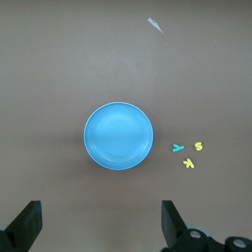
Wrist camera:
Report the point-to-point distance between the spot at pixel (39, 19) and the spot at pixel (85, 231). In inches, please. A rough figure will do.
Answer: 26in
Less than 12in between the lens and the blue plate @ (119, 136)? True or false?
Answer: false
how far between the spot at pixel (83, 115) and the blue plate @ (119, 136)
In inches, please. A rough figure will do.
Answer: 5in
